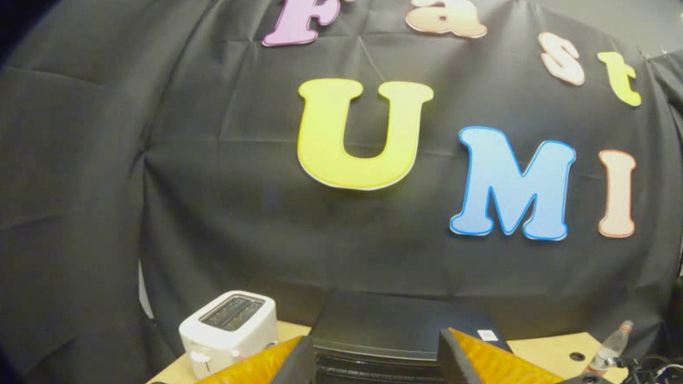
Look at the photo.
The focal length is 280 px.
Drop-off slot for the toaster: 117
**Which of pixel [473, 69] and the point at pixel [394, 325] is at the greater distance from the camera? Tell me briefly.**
Pixel [473, 69], it's more distant.

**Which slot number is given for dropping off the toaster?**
Slot 117.

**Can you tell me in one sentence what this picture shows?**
A gripper with orange fingers faces a table with a white toaster on it, in front of a black cloth backdrop decorated with colorful letters.

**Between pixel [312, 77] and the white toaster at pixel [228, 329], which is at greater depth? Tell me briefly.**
Pixel [312, 77] sits farther back.

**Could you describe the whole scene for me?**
A black cloth hangs behind a light wooden table, with big colorful letters spelling "Fast UMI" across it. On the table are a white toaster at the left, a dark flat-topped object in the middle, and a clear bottle with some cables at the right. Two orange gripper fingers reach in from the bottom edge.

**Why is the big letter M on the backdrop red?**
It isn't red; the M is blue.

